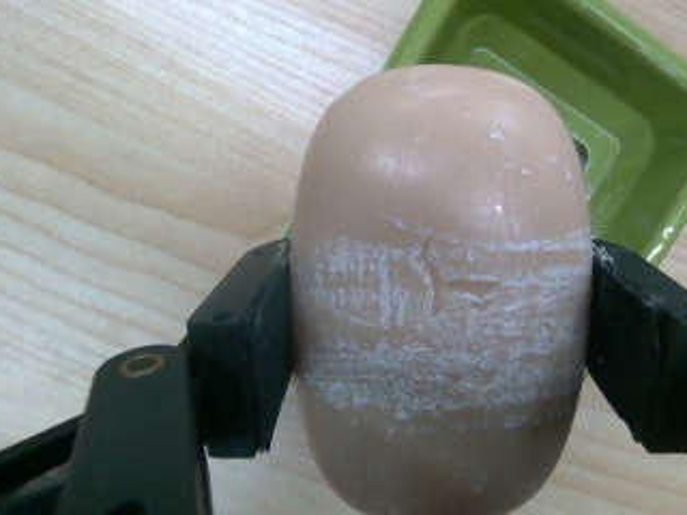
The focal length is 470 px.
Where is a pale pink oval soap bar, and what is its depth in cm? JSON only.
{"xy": [439, 230], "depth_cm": 6.6}
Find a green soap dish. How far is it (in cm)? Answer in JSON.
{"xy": [638, 106], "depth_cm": 13.7}
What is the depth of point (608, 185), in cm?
14.6
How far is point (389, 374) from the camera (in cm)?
7.2
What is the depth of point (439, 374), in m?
0.072
